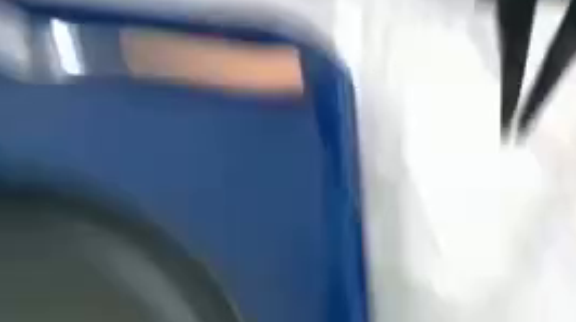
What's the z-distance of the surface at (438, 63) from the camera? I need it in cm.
~52.6 centimeters

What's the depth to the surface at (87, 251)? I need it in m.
~0.335 meters

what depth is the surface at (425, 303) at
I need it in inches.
~14.3 inches

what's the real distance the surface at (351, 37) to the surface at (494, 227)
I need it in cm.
~19.2 centimeters

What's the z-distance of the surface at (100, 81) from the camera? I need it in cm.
~45.2 centimeters

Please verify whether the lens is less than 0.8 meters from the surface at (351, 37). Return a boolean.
True

